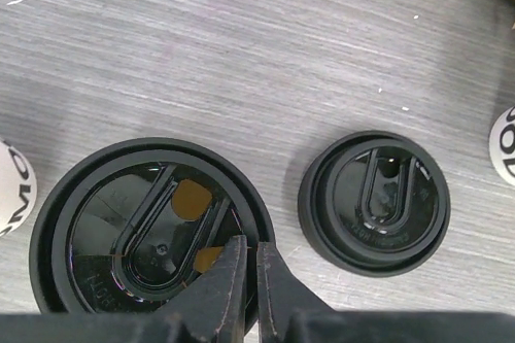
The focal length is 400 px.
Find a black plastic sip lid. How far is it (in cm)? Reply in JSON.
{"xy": [374, 205], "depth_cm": 23.1}
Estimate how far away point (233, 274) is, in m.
0.109
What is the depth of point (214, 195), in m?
0.149
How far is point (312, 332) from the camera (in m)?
0.038
